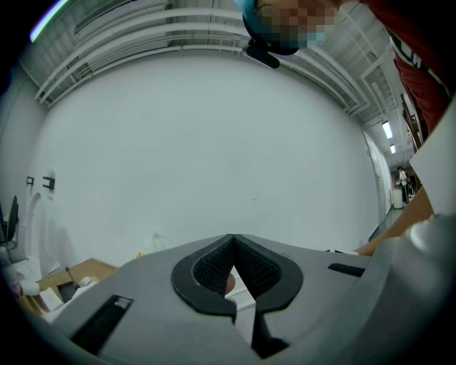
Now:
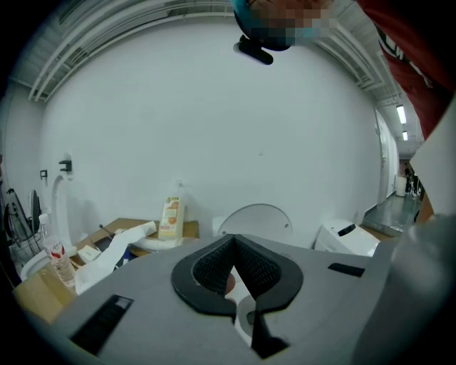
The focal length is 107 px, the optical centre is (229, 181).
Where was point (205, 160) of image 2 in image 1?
[186, 207]
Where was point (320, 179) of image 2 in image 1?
[323, 218]
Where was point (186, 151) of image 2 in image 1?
[164, 195]
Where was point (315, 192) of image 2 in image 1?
[318, 234]
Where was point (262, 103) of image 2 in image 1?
[255, 140]
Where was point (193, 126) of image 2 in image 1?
[175, 165]
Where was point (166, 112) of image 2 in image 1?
[147, 147]
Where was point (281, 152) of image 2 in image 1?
[277, 194]
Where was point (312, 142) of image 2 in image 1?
[311, 179]
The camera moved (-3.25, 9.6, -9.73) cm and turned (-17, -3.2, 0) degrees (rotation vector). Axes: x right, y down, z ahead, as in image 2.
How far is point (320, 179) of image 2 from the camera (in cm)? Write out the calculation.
Same point in image 1: (323, 218)
Lens distortion: too large to triangulate
Estimated depth ~ 69.3 cm
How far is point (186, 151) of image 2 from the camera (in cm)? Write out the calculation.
Same point in image 1: (164, 195)
Lens distortion: too large to triangulate
Estimated depth ~ 56.0 cm
